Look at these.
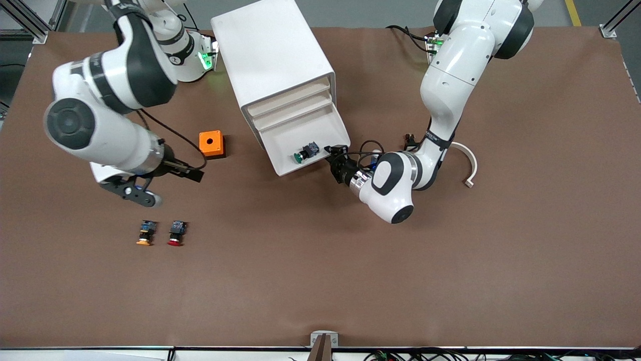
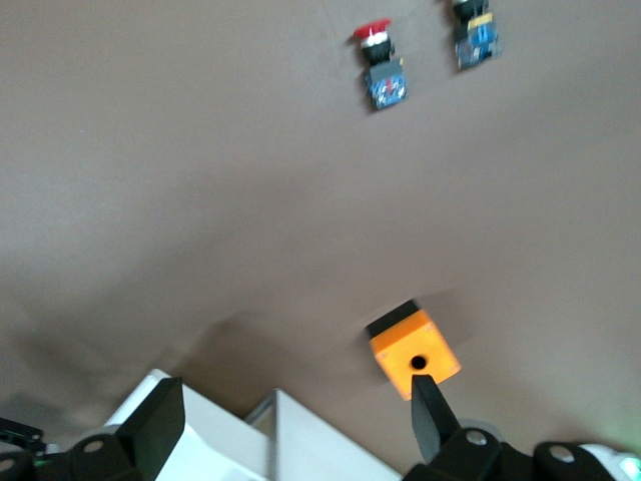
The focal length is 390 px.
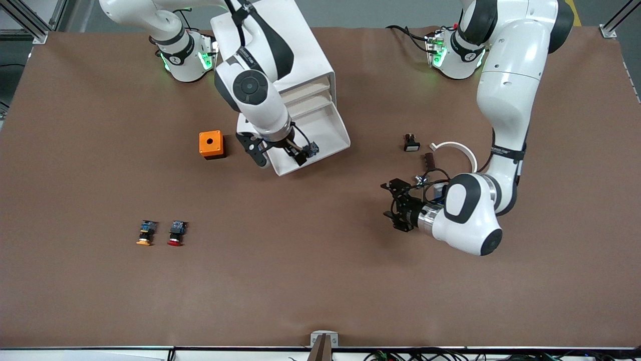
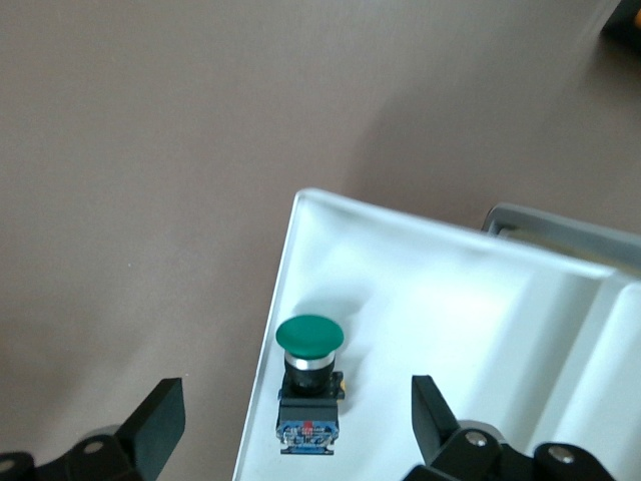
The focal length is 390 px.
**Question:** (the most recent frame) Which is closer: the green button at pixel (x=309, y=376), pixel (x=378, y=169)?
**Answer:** The green button at pixel (x=309, y=376).

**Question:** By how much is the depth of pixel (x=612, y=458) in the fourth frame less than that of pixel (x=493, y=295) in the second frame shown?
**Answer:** 31.4 centimeters.

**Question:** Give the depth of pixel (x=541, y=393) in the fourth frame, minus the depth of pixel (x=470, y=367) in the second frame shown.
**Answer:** -31.5 centimeters.

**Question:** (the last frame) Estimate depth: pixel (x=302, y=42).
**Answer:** About 27.6 centimeters.

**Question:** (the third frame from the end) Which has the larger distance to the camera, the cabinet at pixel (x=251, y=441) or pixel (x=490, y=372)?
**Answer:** Pixel (x=490, y=372).

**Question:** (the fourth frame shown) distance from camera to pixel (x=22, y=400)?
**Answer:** About 34.4 centimeters.

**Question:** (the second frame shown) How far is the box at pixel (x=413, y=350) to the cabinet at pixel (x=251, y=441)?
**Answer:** About 20.3 centimeters.

